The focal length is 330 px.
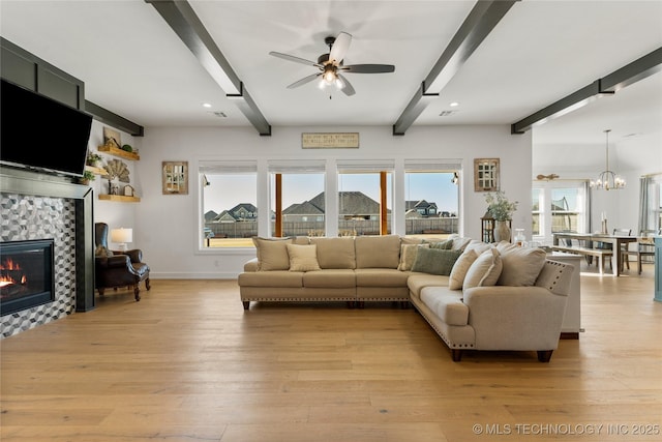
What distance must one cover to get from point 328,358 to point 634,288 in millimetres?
5382

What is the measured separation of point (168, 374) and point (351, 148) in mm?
4807

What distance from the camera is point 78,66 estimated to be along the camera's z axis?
371 centimetres

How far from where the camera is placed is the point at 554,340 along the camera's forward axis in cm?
255

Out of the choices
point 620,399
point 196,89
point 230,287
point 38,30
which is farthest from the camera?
point 230,287

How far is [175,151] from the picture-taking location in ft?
20.5

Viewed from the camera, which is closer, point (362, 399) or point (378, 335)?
point (362, 399)

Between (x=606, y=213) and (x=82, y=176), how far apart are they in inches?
437

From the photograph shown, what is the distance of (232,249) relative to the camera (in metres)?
6.29

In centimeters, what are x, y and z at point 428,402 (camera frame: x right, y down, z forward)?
(60, 110, 204)

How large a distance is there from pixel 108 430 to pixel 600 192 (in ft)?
35.7

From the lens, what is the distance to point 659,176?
7652 mm

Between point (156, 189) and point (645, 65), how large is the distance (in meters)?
7.20

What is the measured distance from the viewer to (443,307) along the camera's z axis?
104 inches

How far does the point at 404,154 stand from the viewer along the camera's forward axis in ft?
20.6

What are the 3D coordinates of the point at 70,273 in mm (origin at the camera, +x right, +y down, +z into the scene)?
(-3121, 633, 4016)

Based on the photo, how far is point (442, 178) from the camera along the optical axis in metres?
6.46

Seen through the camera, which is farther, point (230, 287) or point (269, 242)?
point (230, 287)

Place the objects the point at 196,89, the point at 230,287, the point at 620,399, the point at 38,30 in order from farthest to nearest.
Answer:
the point at 230,287
the point at 196,89
the point at 38,30
the point at 620,399

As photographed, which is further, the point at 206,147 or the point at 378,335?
the point at 206,147

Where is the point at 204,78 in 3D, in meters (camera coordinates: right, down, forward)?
(-1.54, -1.74, 4.07)

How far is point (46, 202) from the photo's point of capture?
3.68 metres

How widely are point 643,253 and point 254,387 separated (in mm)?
8030
